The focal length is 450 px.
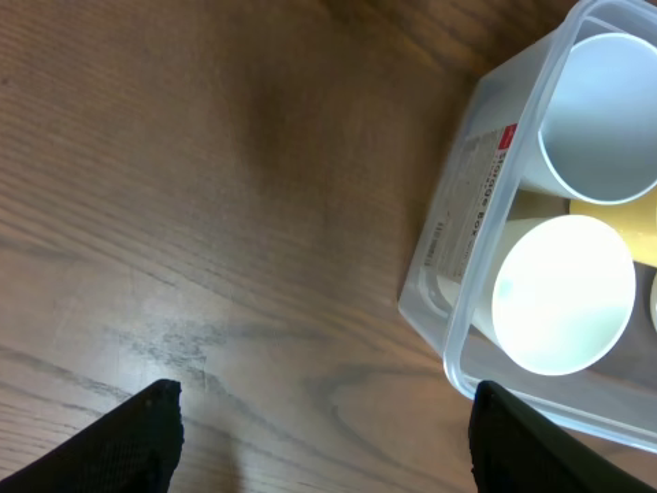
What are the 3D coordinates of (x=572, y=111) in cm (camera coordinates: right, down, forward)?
(14.8, -8.2, 27.1)

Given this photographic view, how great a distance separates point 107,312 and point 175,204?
74 mm

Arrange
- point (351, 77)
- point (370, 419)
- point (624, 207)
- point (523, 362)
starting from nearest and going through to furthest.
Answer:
point (523, 362) < point (624, 207) < point (351, 77) < point (370, 419)

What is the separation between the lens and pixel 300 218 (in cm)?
27.1

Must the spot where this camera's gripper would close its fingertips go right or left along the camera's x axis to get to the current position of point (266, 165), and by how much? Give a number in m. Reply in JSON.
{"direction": "left", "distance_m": 0.034}

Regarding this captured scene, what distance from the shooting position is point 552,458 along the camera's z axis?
6.3 cm

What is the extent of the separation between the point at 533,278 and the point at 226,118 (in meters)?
0.18

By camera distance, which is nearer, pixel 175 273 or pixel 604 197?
pixel 604 197

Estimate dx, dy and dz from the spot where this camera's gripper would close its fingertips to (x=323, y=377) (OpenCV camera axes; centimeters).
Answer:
(0.0, 4.9, 19.0)

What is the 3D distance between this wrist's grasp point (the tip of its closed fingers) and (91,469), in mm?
46

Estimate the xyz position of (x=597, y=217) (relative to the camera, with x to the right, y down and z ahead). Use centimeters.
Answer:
(15.0, -1.6, 25.0)

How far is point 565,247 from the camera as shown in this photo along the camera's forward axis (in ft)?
0.70

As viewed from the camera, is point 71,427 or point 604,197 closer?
point 604,197

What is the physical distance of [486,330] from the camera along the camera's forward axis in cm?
20.2

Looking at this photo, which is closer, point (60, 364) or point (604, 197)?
point (604, 197)

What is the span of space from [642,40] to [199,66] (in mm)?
220

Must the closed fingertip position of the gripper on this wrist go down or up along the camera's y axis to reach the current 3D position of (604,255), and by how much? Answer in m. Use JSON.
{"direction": "up", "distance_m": 0.030}

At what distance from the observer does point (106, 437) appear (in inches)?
2.64

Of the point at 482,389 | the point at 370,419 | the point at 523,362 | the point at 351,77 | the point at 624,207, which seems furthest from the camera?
the point at 370,419

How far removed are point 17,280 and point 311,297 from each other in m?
0.17

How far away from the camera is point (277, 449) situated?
0.28 meters

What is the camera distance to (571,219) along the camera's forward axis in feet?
0.68

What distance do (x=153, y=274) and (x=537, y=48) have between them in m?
0.24

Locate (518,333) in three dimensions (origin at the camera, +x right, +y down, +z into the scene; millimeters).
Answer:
(90, 41, 212)

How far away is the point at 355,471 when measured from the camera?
29.6 centimetres

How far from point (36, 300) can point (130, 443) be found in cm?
21.9

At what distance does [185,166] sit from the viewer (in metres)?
0.25
